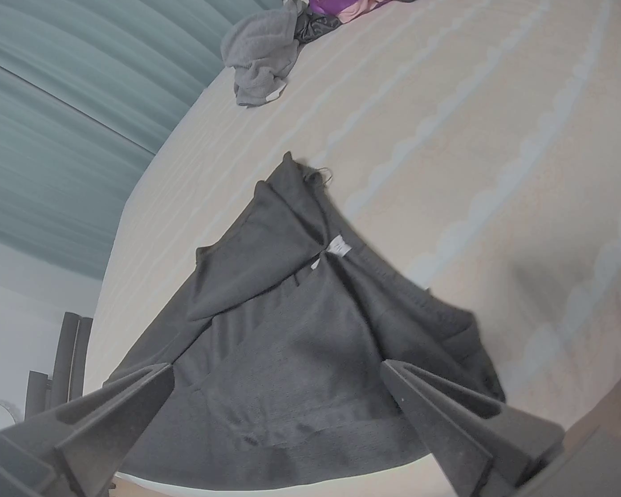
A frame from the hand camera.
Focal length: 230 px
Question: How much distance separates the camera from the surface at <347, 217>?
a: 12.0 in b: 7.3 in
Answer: b: 7.3 in

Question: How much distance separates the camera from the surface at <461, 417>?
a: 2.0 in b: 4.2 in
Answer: a: 2.0 in

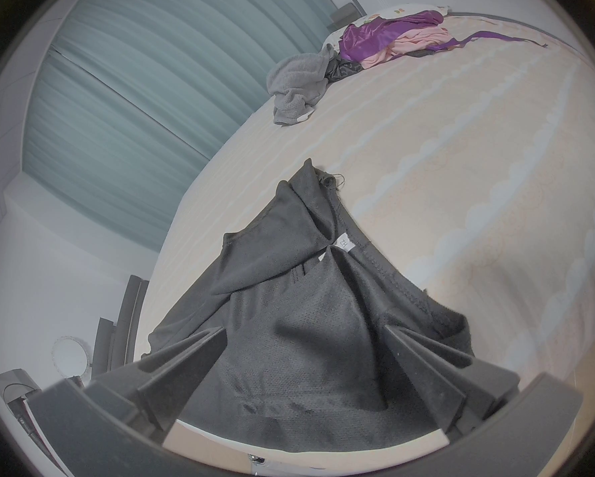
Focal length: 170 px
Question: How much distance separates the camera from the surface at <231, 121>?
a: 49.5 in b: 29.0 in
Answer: a: 49.5 in

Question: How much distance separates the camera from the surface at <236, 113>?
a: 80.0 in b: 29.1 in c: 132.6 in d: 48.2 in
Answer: d: 48.2 in

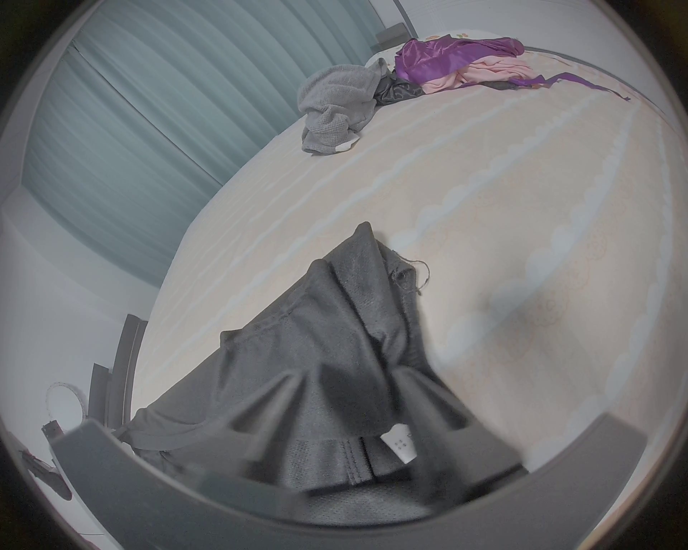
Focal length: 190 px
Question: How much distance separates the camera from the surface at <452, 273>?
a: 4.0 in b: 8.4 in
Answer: a: 4.0 in

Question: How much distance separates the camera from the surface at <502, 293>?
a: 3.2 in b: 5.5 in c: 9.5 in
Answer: a: 3.2 in

